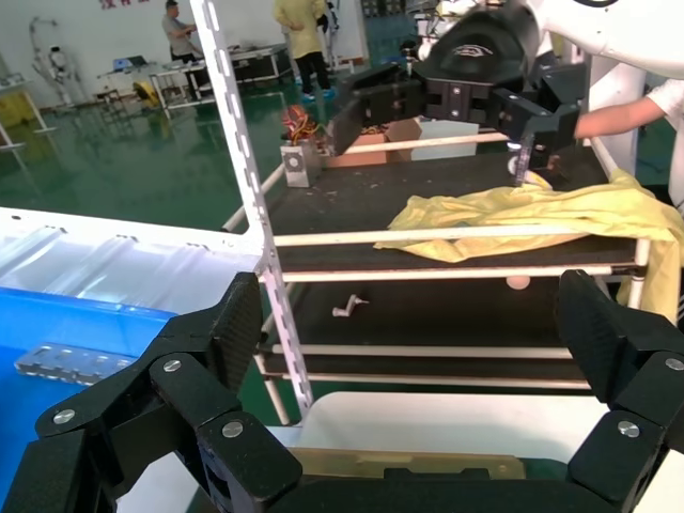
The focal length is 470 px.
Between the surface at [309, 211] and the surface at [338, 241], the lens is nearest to the surface at [338, 241].
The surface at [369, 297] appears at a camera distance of 6 ft.
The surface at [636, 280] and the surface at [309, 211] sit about 3 ft from each other.
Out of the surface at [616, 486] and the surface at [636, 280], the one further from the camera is the surface at [636, 280].
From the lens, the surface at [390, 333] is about 5 ft away.
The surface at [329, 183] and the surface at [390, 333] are 2 ft apart.
